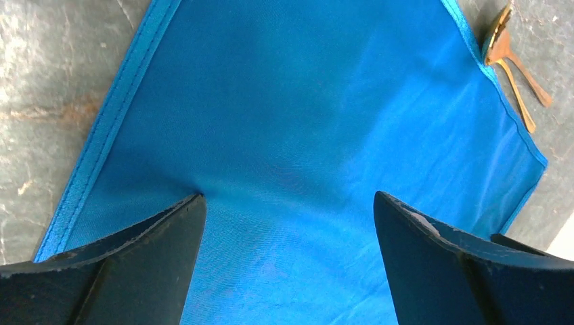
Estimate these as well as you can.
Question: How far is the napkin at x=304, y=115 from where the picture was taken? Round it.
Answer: ~17 centimeters

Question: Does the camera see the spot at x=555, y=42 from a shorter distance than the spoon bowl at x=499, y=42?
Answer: No

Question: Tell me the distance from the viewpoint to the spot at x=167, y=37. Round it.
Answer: ~12 centimeters

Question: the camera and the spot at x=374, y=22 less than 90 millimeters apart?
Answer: No

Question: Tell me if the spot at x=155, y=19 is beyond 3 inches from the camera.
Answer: Yes

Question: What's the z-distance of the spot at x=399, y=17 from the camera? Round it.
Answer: ~18 centimeters

